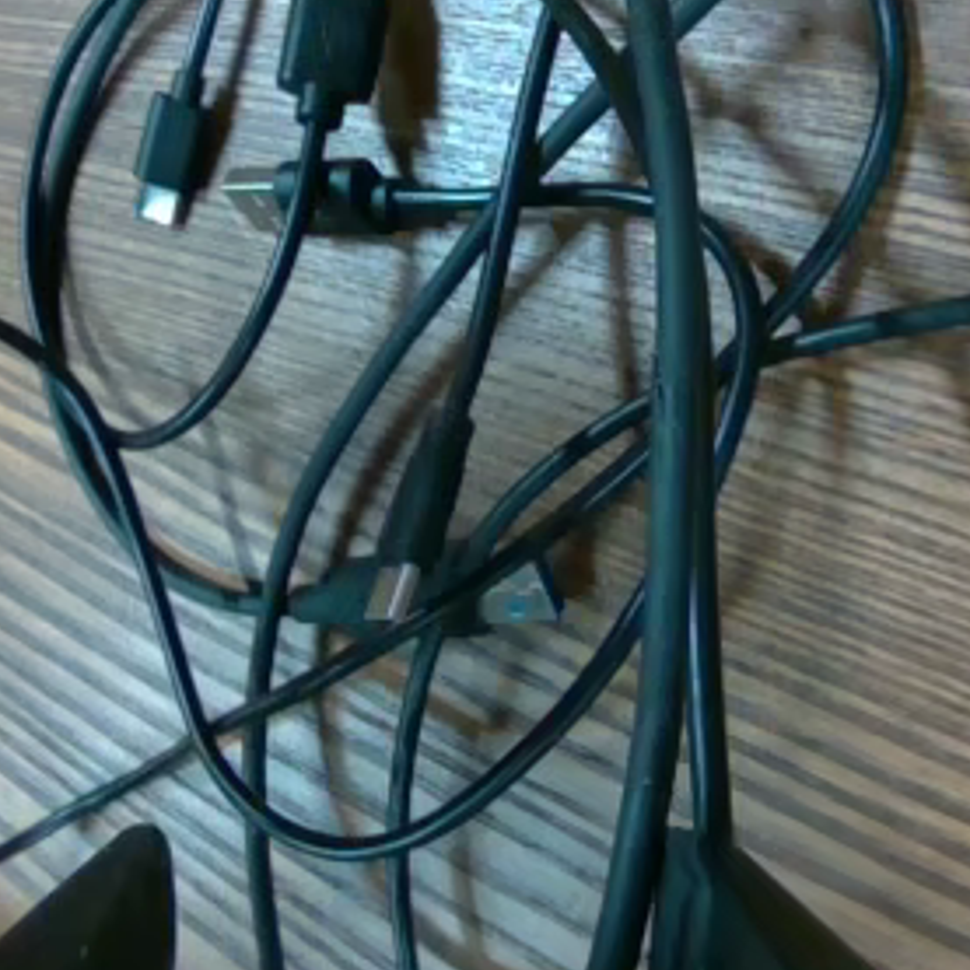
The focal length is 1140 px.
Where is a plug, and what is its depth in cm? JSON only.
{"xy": [337, 19], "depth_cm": 17.0}
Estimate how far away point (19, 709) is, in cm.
24.3
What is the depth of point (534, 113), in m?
0.16
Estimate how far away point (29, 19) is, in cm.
22.9
